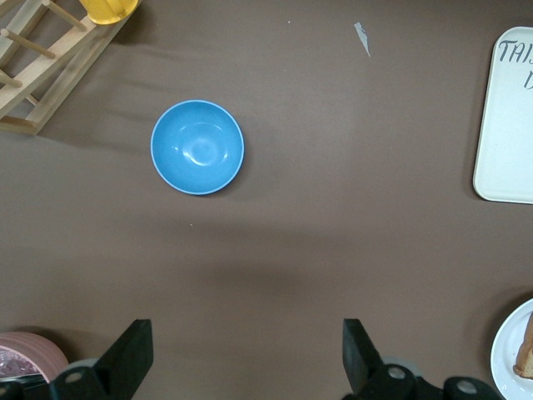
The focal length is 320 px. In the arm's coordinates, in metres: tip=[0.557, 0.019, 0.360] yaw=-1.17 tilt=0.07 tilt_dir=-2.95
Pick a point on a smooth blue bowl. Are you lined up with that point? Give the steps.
Smooth blue bowl: at (196, 137)
Going straight down, the gripper lands at: (266, 207)
Gap right in the picture ≈ -0.104 m
Gap up in the picture ≈ 0.114 m
Picture right, in the arm's axes = (cos(yaw), sin(yaw)) = (cos(-1.17), sin(-1.17)) = (0.390, -0.921)
Picture up, in the arm's axes = (-sin(yaw), cos(yaw)) = (0.921, 0.390)
Move = gap right · picture right + gap up · picture up = -0.104 · (0.390, -0.921) + 0.114 · (0.921, 0.390) = (0.064, 0.140) m
New position = tip + move = (0.557, 0.019) + (0.064, 0.140) = (0.621, 0.159) m
Distance to move = √(0.064² + 0.140²) = 0.154 m
Lined up (within 0.02 m)? 0.154 ≥ 0.02, so no
